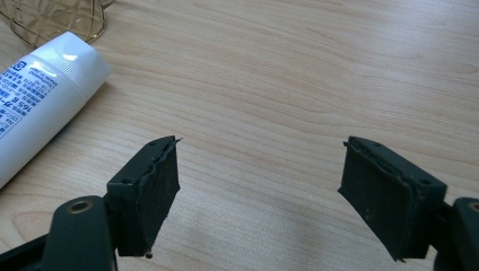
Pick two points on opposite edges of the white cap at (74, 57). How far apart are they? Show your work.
Actual size ≈ 2.2 cm
Opposite edges: (63, 72), (86, 44)
Size in pixels = √((86 − 63)² + (72 − 44)²) = 36 px
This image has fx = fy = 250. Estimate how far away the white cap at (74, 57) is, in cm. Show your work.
Distance = focal length × actual size ÷ size in pixels = 250 × 2.2 ÷ 36 = 15.3 cm
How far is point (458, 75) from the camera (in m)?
0.193
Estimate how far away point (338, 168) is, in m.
0.144
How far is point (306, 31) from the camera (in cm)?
22.3
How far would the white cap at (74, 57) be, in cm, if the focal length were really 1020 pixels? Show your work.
Distance = focal length × actual size ÷ size in pixels = 1020 × 2.2 ÷ 36 = 62.3 cm
